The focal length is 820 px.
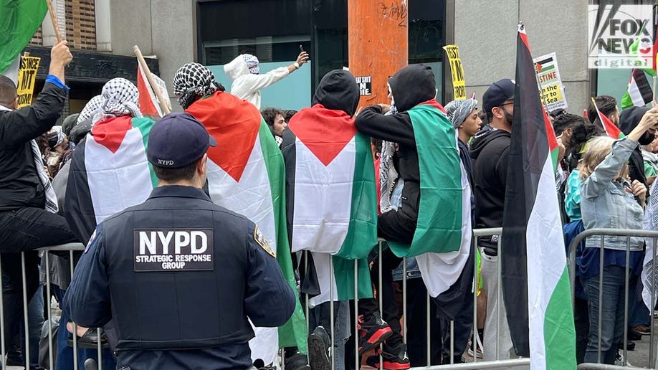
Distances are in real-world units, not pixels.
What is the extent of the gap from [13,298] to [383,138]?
106 inches

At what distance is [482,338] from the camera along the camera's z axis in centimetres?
648

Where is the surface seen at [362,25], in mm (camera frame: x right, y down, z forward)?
(269, -1287, 6641)

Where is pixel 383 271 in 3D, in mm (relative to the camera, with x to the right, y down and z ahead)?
(386, 607, 5789)

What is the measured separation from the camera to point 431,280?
5520 millimetres

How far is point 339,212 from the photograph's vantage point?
5.24 m

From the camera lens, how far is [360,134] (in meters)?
5.29

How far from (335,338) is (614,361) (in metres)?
2.28

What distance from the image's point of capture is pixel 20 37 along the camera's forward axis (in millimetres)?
5730

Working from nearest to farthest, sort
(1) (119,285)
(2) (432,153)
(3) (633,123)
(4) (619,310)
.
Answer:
1. (1) (119,285)
2. (2) (432,153)
3. (4) (619,310)
4. (3) (633,123)

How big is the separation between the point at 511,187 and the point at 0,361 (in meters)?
3.85

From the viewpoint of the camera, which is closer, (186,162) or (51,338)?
(186,162)

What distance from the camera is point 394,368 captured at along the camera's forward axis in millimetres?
5566

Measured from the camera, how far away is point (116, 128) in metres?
4.90

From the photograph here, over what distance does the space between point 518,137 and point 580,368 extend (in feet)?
8.05

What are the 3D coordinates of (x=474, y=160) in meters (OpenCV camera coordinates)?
(1.10, -0.19, 6.24)

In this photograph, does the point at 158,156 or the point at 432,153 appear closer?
the point at 158,156

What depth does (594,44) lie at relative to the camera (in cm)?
1074

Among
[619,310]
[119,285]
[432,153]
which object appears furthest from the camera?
[619,310]

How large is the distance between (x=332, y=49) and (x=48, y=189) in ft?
34.2

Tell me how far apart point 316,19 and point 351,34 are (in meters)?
9.06

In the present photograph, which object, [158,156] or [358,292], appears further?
[358,292]

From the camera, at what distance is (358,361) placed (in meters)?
5.57
